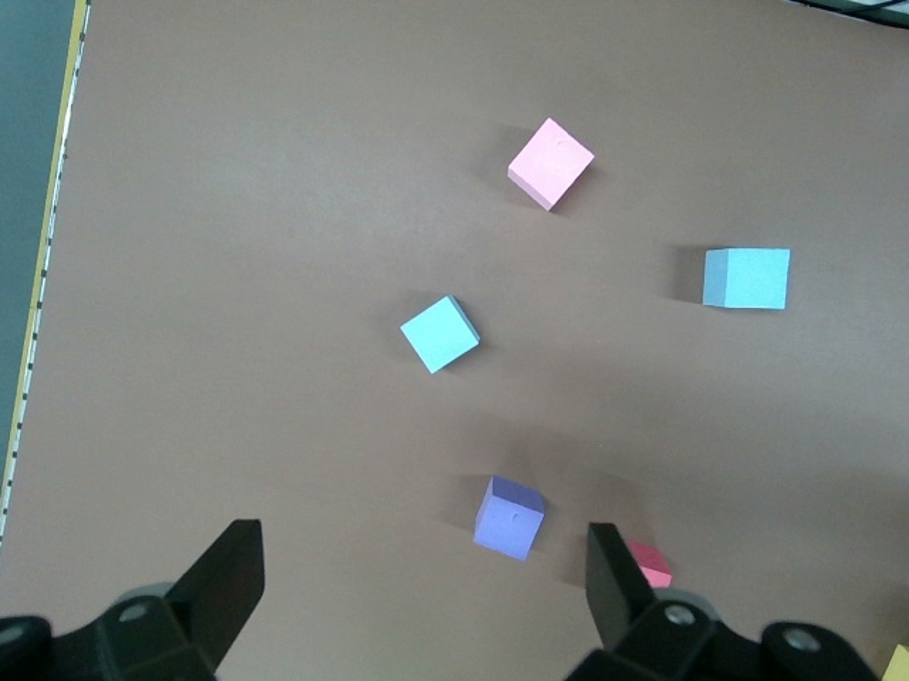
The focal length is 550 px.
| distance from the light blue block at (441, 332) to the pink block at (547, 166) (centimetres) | 19.9 |
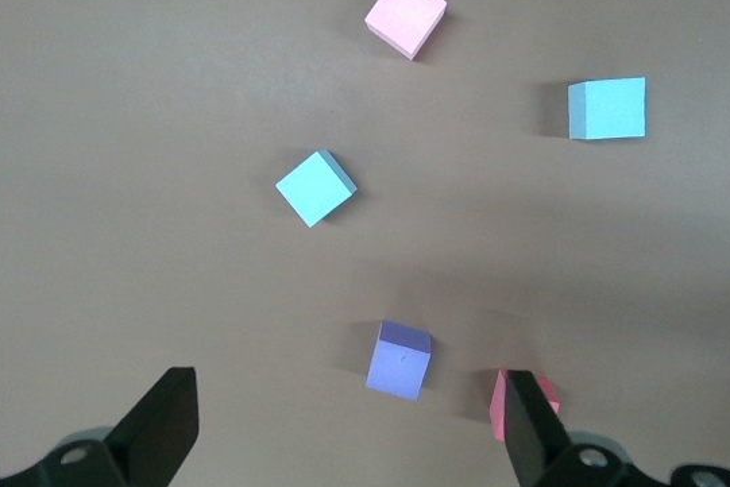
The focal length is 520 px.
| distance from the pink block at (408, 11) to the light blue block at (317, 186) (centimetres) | 20.5 |
